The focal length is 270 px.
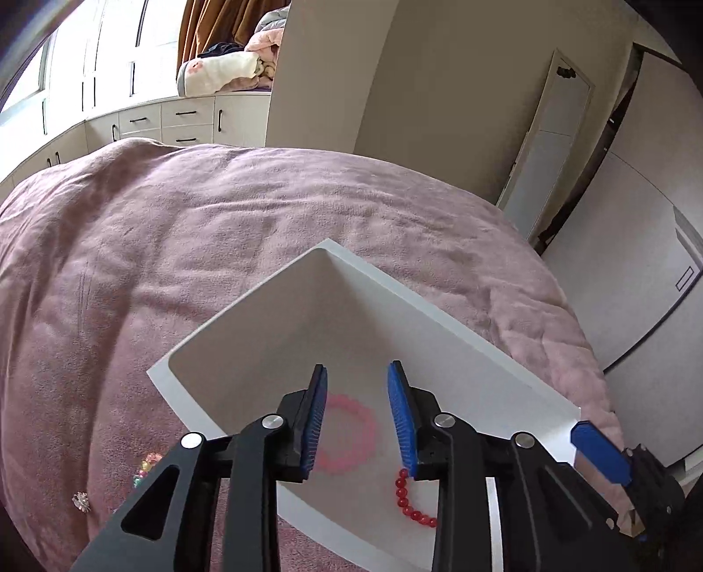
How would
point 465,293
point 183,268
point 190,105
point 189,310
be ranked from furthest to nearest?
point 190,105 > point 465,293 > point 183,268 > point 189,310

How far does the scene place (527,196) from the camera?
121.6 cm

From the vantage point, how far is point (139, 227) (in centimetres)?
28.9

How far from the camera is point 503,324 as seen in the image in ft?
1.136

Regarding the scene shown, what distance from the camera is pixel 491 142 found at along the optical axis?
1022 millimetres

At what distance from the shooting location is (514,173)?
1108mm

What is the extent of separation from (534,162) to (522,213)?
0.333m

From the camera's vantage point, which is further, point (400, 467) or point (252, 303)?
point (400, 467)

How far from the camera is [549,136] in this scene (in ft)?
3.229

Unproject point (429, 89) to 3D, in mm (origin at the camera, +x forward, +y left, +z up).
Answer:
(833, -315, 888)

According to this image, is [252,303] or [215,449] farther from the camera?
[252,303]

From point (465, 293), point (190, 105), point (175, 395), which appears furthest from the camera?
point (190, 105)

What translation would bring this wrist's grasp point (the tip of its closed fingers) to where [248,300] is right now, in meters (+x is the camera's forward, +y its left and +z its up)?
(0.050, 0.074, 0.037)

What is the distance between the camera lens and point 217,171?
43.7 centimetres

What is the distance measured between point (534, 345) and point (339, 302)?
0.957ft

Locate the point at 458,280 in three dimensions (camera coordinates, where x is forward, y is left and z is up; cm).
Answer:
(37.4, -15.2, 3.2)

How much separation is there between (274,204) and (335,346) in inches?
10.12

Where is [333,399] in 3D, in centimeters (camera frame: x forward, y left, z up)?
(23.9, 2.0, -8.9)

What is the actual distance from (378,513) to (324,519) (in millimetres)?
113

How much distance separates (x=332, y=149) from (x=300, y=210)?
78.8 cm

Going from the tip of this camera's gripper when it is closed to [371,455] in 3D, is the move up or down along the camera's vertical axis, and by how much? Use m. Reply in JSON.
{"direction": "down", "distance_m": 0.099}

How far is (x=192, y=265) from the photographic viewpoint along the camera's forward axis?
0.941 feet

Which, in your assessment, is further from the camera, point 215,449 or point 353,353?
point 353,353

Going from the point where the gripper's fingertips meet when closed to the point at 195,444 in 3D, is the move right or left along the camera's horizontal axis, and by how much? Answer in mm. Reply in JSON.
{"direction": "left", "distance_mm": 47}

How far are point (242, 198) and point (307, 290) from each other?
0.862 feet

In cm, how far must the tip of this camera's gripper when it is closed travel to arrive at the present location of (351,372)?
13.4

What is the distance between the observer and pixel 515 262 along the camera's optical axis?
44.8cm
